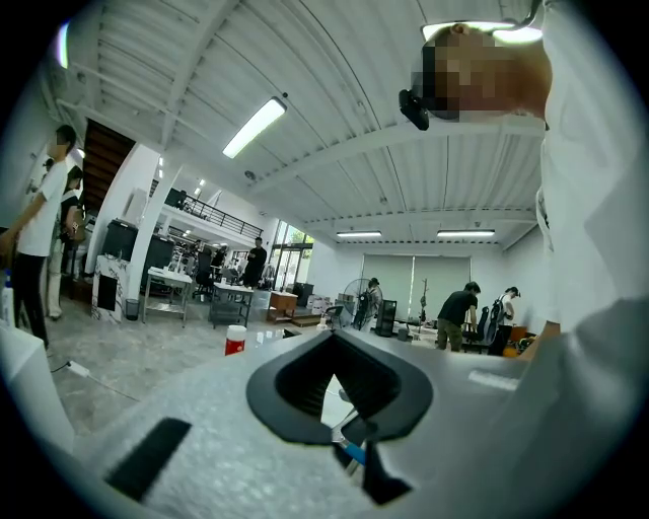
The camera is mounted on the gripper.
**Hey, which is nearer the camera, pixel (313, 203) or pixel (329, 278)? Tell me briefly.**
Pretty sure it's pixel (313, 203).

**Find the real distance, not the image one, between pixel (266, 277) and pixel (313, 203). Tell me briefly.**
Roughly 3.77 metres in a straight line.

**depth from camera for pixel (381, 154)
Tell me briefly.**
Looks like 1.74 metres.

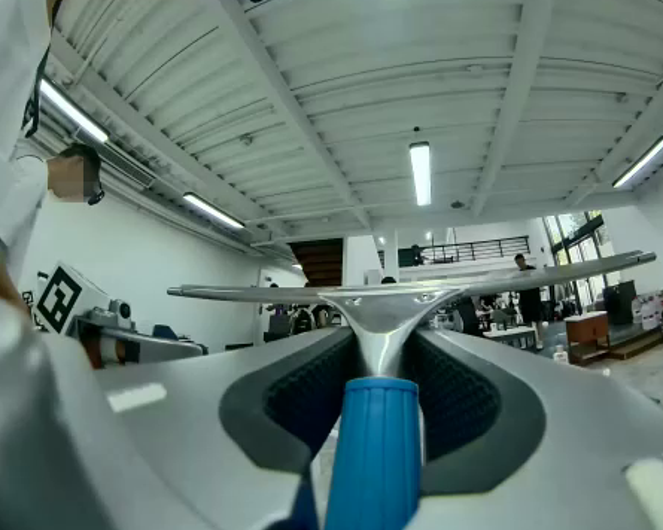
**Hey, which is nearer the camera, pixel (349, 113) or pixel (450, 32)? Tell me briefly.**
Pretty sure it's pixel (450, 32).

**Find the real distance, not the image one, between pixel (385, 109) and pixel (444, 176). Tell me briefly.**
Roughly 1.41 metres in a straight line.

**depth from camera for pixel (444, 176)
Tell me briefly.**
Looks like 2.58 metres.

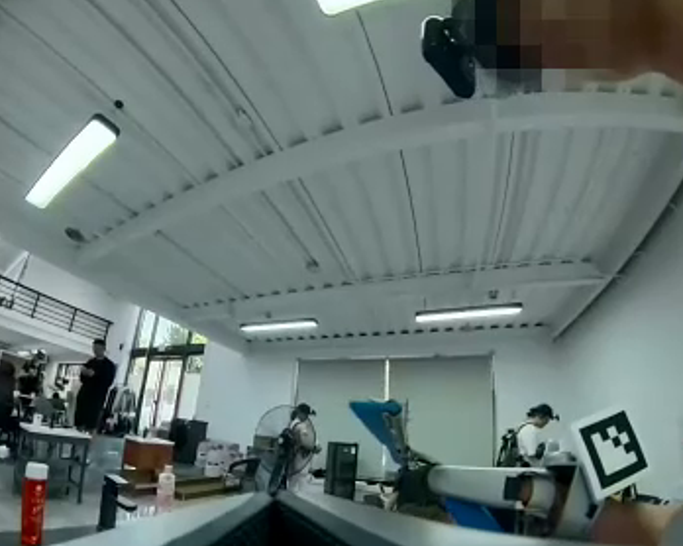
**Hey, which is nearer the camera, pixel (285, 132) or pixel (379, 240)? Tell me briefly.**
Pretty sure it's pixel (285, 132).

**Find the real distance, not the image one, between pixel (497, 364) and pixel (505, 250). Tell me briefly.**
Roughly 2.41 metres in a straight line.

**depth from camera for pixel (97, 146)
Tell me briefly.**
Looks like 1.40 metres.

